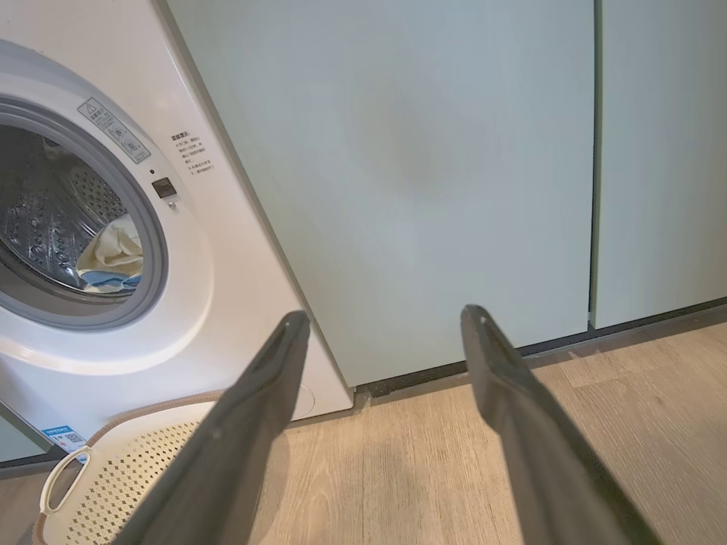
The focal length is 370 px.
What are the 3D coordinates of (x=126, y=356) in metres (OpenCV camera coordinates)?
(-0.380, 0.135, 0.605)

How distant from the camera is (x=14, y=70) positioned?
386mm

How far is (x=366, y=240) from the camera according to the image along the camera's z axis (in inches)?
18.93

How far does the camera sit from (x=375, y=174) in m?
0.435

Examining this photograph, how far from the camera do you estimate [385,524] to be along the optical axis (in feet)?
1.657

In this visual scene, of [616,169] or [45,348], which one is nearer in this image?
[616,169]

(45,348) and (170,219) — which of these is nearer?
(170,219)

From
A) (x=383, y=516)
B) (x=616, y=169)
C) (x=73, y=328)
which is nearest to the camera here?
(x=616, y=169)

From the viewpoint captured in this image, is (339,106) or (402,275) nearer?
(339,106)

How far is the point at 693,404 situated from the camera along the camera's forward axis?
1.659 feet

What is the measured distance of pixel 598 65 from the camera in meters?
0.375

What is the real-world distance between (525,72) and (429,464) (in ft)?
1.792

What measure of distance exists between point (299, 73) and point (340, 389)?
1.565ft

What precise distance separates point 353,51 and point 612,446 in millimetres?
612

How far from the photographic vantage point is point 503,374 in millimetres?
78

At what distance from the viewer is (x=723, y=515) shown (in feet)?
1.265

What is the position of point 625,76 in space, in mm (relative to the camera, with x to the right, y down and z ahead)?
(289, -217, 380)

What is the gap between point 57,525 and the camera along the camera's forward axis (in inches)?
20.68

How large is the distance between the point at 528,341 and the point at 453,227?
256 mm

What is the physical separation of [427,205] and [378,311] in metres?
0.176

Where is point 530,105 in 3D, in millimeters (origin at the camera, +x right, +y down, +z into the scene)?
(186, -186, 396)

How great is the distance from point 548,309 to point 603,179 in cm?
20.7

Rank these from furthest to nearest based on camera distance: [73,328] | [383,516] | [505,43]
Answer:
1. [73,328]
2. [383,516]
3. [505,43]
